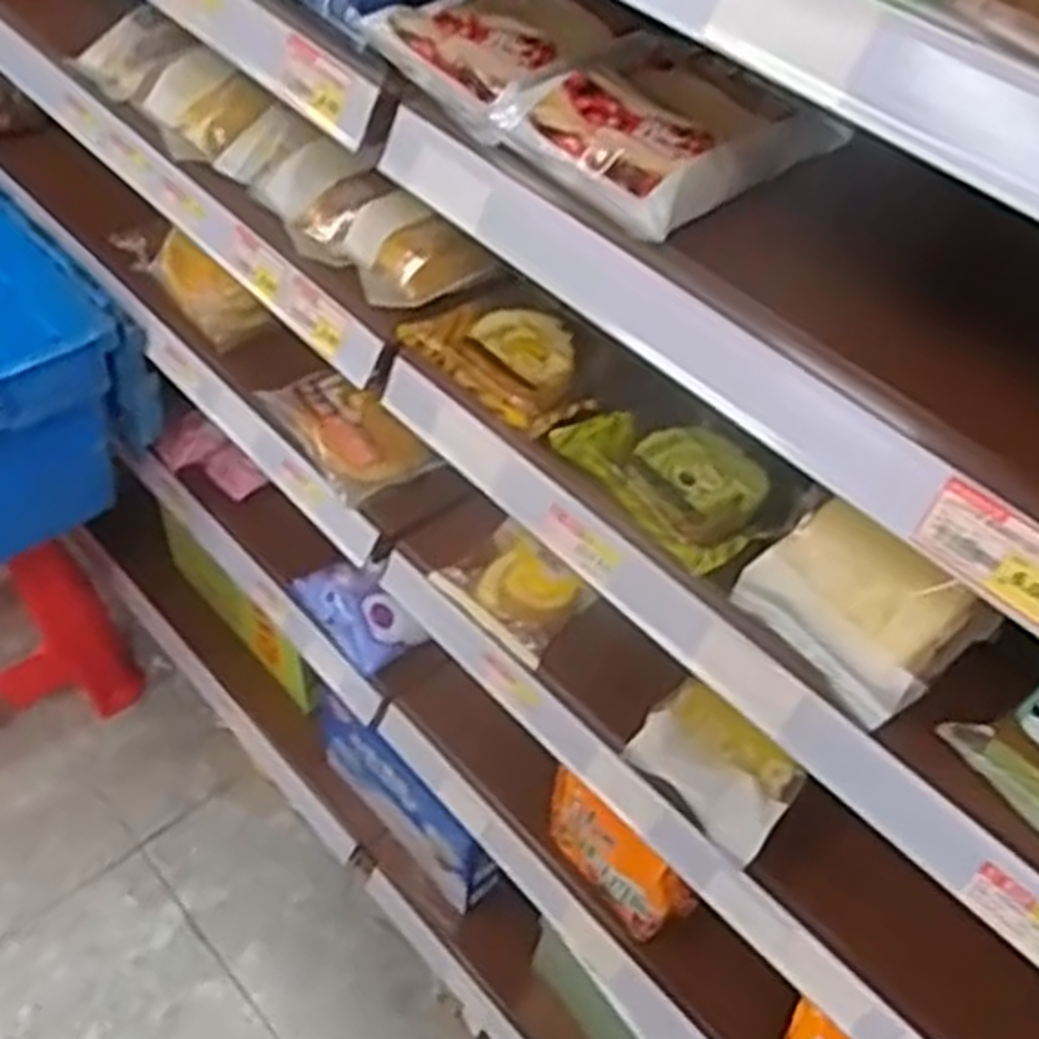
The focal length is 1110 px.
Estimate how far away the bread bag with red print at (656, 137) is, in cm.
65.5
